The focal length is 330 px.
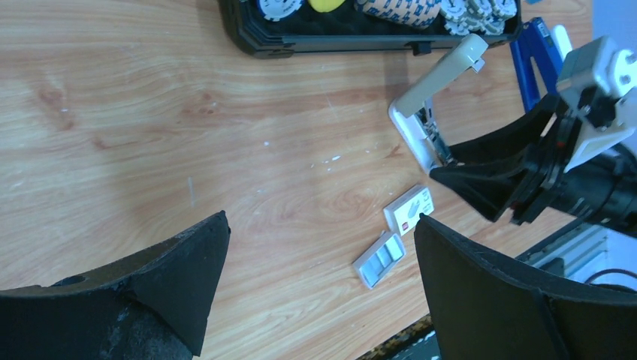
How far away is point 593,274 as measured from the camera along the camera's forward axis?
64.0 cm

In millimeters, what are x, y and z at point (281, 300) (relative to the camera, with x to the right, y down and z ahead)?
(-38, 104, 288)

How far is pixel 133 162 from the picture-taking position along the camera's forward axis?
0.22 meters

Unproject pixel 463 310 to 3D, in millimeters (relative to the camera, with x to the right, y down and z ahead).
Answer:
(42, 39, 98)

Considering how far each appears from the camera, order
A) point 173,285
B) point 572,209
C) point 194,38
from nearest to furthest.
point 173,285
point 194,38
point 572,209

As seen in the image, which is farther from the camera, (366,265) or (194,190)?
(366,265)

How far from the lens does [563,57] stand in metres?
0.43

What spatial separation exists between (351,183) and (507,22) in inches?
10.54

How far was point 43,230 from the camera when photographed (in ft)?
0.65

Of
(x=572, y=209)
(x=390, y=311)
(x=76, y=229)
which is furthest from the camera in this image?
(x=390, y=311)

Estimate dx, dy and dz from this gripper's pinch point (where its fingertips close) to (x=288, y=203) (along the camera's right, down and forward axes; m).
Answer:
(-0.030, 0.001, 0.136)

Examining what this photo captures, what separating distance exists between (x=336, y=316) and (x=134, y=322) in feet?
0.89

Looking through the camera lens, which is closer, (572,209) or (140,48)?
(140,48)

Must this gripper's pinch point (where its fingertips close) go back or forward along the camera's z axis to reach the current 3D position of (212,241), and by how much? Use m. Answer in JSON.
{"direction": "back", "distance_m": 0.023}

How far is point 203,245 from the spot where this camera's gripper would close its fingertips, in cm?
5.3

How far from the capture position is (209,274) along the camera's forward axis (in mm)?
123

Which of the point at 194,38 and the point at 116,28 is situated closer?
the point at 116,28

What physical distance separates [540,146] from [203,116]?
0.26 m

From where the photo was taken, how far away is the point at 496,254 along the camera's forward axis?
0.10 m

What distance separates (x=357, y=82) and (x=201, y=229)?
0.24 meters

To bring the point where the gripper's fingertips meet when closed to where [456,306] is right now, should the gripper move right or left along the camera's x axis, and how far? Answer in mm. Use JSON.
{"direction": "right", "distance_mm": 44}

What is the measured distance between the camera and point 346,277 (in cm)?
32.4

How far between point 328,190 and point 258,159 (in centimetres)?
7.4

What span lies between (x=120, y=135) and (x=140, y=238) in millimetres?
73

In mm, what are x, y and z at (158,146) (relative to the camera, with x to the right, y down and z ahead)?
(-118, -26, 229)

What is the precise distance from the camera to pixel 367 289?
0.34 meters

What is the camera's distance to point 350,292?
0.33 meters
